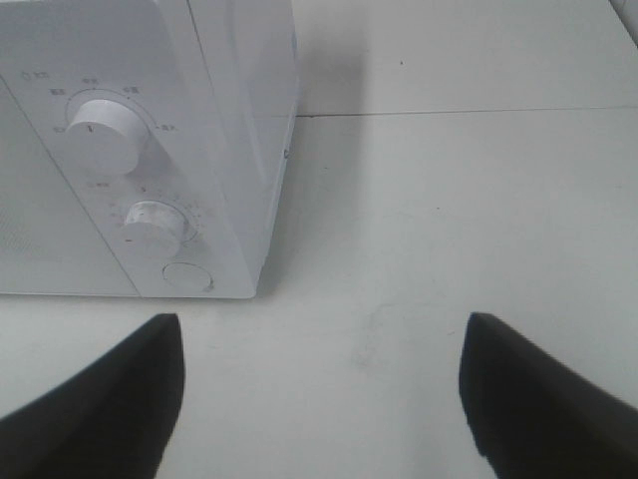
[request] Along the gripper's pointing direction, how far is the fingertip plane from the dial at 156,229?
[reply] 0.182 m in the pointing direction.
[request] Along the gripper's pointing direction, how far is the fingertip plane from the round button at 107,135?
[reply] 0.149 m in the pointing direction.
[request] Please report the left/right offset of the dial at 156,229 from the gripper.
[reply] 0.095 m to the left, more or less.
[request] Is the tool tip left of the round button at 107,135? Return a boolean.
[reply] False
